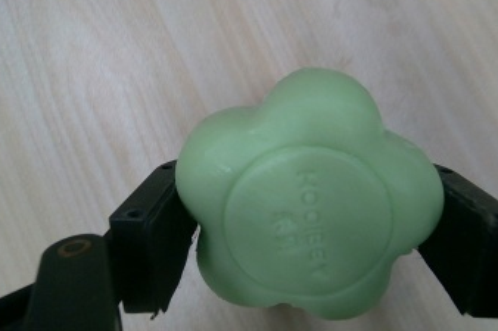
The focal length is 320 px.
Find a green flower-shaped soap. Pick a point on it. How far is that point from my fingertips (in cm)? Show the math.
Where the fingertips would meet: at (294, 172), depth ≈ 11.2 cm
Green flower-shaped soap: at (311, 191), depth ≈ 6.8 cm
Forward = object depth − fingertip depth = 6.8 − 11.2 = -4.4 cm
Right of the fingertips ≈ 0.0 cm
Down from the fingertips ≈ 0.1 cm
Straight-line distance = √(forward² + right² + down²) = √((-4.4)² + 0.0² + 0.1²) = 4.4 cm
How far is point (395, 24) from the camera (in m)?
0.125
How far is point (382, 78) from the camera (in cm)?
12.4
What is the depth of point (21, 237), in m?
0.124
